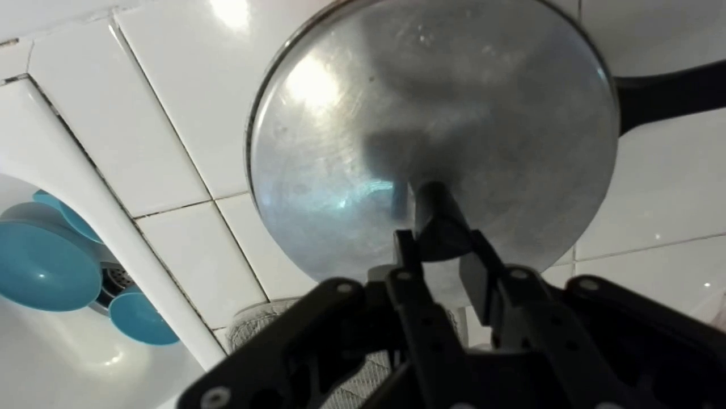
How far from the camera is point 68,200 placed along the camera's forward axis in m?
0.261

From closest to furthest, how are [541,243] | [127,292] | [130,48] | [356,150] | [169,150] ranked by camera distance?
1. [356,150]
2. [541,243]
3. [130,48]
4. [169,150]
5. [127,292]

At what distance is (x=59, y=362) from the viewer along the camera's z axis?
61.1 cm

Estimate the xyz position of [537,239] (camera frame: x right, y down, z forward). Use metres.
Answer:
(0.078, 0.014, 0.188)

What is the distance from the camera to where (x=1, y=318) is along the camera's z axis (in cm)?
55.0

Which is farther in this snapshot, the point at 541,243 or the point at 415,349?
the point at 541,243

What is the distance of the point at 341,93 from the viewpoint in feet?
0.501

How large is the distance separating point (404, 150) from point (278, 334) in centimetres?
9.1

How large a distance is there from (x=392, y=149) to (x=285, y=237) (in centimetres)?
6.6

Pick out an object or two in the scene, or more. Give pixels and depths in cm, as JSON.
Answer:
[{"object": "knob", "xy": [439, 218], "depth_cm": 14.6}]

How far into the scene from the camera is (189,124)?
234 millimetres

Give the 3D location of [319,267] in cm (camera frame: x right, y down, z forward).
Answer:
(-2.3, 2.9, 20.2)

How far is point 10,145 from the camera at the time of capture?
23.9 cm

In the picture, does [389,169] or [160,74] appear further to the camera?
[160,74]

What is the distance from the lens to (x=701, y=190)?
0.259m

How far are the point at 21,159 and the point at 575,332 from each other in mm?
296

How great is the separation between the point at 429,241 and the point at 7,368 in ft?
2.184

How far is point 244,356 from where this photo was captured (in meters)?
0.092
